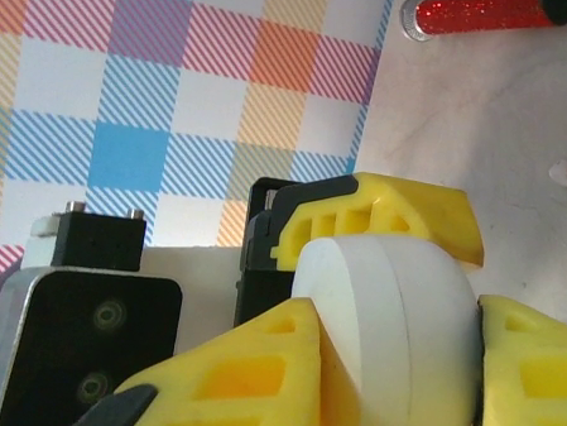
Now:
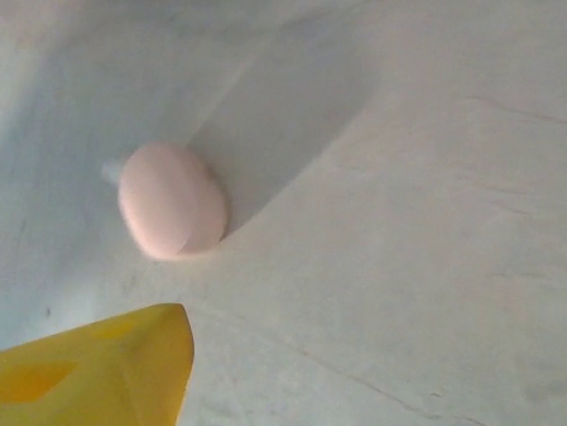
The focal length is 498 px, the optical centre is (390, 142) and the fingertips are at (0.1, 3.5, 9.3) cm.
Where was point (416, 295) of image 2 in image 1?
out of view
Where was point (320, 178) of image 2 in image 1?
out of view
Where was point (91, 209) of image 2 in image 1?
[541, 207]
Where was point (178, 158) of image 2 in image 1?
out of view
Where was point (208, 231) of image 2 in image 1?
out of view
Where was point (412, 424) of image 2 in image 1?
out of view
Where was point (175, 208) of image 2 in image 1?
out of view
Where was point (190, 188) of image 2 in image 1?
out of view
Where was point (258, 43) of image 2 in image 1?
out of view
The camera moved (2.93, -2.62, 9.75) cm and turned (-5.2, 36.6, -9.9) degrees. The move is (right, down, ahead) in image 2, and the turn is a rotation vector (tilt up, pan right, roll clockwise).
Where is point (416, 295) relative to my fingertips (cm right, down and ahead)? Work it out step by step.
In image 1: out of view, so can't triangulate
Depth by eye ≈ 19.4 cm
Right of the camera = (x - centre x) × depth / focal length = (416 - 390) × 19.4 / 498 = 1.0 cm
Down from the camera = (y - centre y) × depth / focal length = (295 - 142) × 19.4 / 498 = 6.0 cm
Offset = (right, down, depth) - fingertips = (1.0, 6.0, 19.4) - (0.1, 3.5, 9.3) = (0.9, 2.5, 10.1) cm
Would the fingertips close on that exact spot? no
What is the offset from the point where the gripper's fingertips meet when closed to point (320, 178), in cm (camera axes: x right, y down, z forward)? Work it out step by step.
In image 1: out of view, so can't triangulate
Depth by eye ≈ 22.2 cm
Right of the camera = (x - centre x) × depth / focal length = (320 - 390) × 22.2 / 498 = -3.1 cm
Down from the camera = (y - centre y) × depth / focal length = (178 - 142) × 22.2 / 498 = 1.6 cm
Offset = (right, down, depth) - fingertips = (-3.1, 1.6, 22.2) - (0.1, 3.5, 9.3) = (-3.2, -1.9, 12.9) cm
Would the fingertips close on that exact spot? no
